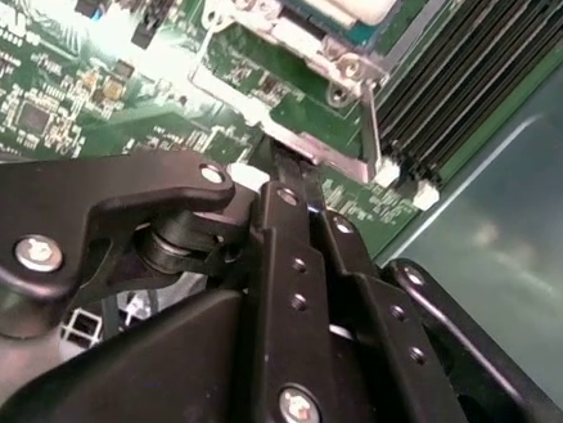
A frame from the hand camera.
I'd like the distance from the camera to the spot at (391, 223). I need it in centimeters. about 23.5 centimeters
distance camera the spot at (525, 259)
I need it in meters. about 0.175 meters
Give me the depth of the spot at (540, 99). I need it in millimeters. about 201 millimeters
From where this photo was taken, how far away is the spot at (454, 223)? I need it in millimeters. about 214 millimeters
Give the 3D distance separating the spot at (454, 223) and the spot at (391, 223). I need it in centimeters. about 3.0 centimeters
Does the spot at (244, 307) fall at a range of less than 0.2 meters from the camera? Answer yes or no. yes
